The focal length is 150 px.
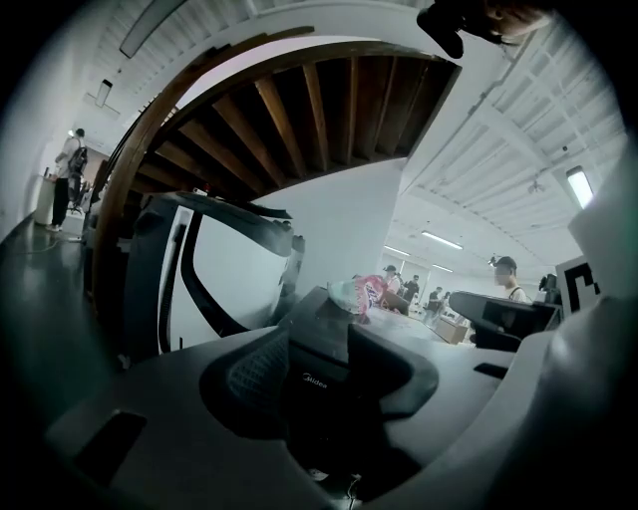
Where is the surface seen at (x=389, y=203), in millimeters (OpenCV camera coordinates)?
(871, -581, 1751)

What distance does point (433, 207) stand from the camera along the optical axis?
2493 mm

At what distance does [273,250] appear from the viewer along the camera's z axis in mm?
536

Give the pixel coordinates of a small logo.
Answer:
[321,382]

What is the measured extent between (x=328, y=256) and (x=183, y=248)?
4.980 feet

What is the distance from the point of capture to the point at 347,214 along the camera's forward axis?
5.849ft

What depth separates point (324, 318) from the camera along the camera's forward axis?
1.329 feet

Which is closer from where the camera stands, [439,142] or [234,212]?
[234,212]

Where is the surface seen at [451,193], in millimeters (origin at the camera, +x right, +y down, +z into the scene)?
(2298, -987, 2059)

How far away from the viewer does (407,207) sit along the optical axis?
2.97 metres

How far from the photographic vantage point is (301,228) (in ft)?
6.04

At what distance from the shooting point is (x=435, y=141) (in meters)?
1.12

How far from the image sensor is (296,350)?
0.768ft

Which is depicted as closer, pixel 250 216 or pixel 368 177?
pixel 250 216

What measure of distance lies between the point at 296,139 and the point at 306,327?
5.187ft

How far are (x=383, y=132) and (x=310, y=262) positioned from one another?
172.1 cm

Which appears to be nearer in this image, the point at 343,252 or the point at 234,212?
the point at 234,212

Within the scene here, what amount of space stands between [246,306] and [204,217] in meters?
0.32
